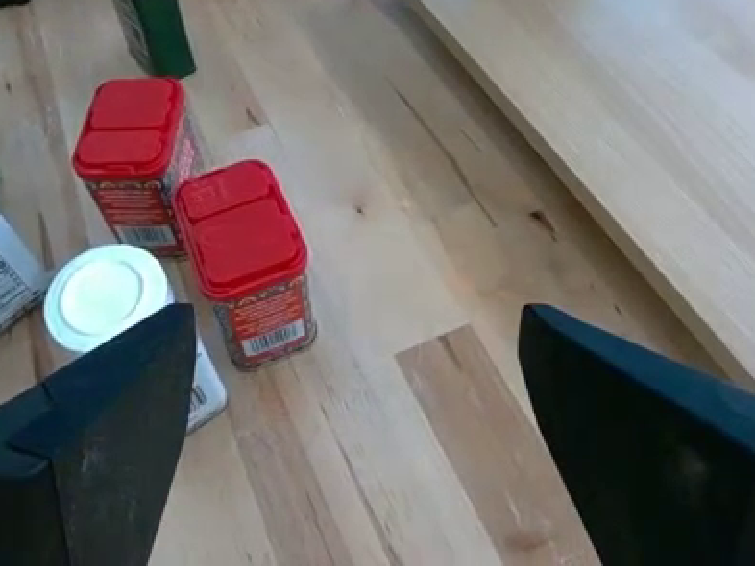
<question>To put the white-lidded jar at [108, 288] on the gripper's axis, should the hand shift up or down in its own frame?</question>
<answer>down</answer>
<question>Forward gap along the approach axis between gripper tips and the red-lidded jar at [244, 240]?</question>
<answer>15 cm</answer>
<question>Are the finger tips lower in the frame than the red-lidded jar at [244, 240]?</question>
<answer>yes</answer>
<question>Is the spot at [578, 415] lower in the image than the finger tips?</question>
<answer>yes</answer>
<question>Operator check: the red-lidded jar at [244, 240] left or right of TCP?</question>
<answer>left</answer>
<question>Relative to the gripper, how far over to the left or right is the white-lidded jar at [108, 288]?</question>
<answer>left 8 cm</answer>
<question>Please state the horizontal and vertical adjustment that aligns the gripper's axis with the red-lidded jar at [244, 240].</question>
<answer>left 3 cm; down 4 cm</answer>
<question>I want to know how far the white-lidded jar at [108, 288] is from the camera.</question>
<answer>22 cm</answer>
